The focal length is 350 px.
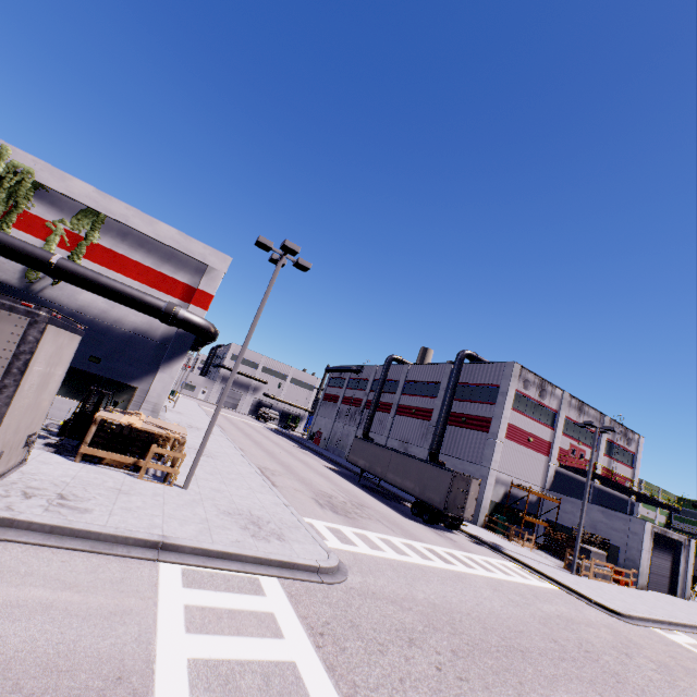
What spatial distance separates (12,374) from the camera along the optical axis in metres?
4.94

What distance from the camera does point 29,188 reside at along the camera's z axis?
16.3m

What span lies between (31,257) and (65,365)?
1232 cm

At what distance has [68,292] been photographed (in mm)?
16875

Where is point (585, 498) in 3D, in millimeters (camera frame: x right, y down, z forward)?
(15962, 10091, 23484)

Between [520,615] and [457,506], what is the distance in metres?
10.9

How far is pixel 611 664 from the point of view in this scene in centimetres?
1087

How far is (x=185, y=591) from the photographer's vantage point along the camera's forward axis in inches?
277

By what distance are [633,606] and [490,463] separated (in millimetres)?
12440

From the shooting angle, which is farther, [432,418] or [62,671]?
[432,418]

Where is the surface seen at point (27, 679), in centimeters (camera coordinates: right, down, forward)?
(-390, 402, 424)

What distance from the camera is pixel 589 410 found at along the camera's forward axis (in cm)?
3816

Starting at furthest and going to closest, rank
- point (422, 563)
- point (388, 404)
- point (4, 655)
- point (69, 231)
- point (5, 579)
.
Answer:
point (388, 404) > point (69, 231) > point (422, 563) > point (5, 579) > point (4, 655)

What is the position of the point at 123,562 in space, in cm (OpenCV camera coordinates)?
(-471, 448, 730)

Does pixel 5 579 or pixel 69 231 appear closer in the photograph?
pixel 5 579

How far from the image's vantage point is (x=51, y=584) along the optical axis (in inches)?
234

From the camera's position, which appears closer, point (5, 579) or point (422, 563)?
point (5, 579)

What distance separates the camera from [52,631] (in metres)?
5.04

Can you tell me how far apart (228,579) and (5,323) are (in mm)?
6802

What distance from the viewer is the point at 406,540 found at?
57.1 feet

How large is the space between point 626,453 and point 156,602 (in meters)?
51.2

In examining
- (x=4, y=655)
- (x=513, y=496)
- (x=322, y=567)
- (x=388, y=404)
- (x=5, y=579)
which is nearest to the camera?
(x=4, y=655)

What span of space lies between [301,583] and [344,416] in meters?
47.9
